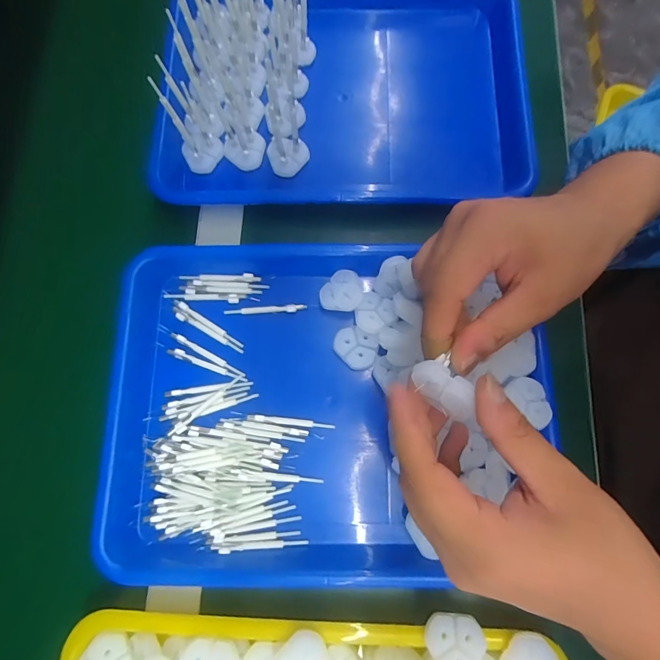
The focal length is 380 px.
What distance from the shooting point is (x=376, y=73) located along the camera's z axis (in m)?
0.38

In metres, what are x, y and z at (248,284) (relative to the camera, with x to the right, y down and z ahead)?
(-0.070, -0.039, 0.329)

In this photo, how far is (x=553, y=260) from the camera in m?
0.20

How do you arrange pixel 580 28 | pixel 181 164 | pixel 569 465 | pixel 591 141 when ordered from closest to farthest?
pixel 569 465
pixel 591 141
pixel 181 164
pixel 580 28

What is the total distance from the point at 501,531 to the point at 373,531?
0.15 meters

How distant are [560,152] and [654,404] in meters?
0.24

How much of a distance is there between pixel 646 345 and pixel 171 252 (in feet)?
1.21

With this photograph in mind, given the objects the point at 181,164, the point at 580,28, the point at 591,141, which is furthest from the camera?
the point at 580,28

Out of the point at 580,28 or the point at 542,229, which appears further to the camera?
the point at 580,28

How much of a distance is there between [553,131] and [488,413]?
1.052 feet

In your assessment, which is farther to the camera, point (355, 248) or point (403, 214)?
point (403, 214)

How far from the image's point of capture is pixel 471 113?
36.7 centimetres

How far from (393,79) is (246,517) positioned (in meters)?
0.42

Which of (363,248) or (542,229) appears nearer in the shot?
(542,229)

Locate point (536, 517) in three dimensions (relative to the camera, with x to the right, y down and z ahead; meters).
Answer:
(0.092, 0.083, 0.170)

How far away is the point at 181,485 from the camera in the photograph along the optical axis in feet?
0.95

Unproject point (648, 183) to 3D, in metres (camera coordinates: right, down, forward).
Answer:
(0.187, -0.086, 0.224)

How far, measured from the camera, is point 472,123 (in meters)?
0.36

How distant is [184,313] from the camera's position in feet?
1.06

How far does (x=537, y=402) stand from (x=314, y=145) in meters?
0.29

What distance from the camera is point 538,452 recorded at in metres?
0.18

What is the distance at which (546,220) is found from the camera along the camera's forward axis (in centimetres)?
20.4

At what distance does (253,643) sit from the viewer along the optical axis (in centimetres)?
25.8
